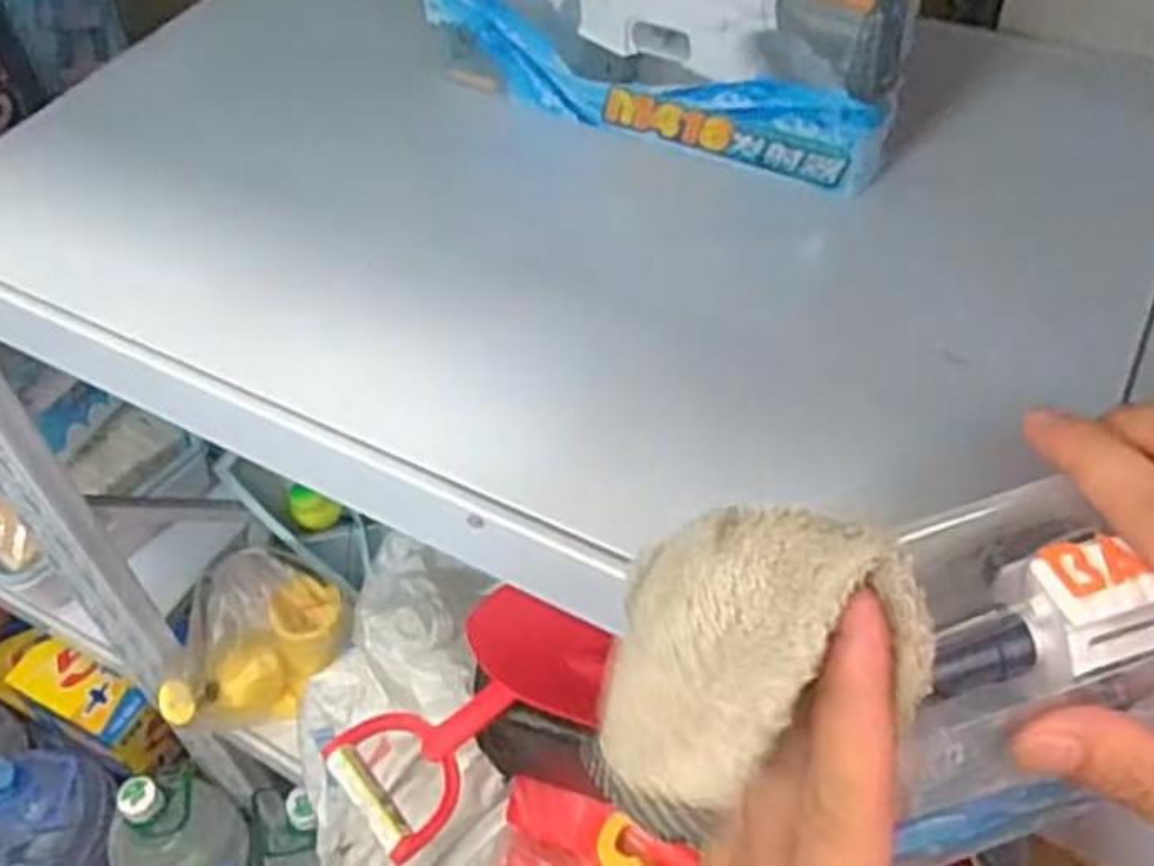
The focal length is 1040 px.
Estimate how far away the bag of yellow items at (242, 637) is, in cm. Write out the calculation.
Endpoints: (160, 712), (347, 597)
True span ≈ 23.3 cm
Span in the image = √((347 - 160)² + (712 - 597)²) = 220 px
Depth = focal length × true span / span in the image = 1040 × 23.3 / 220 = 110.1 cm
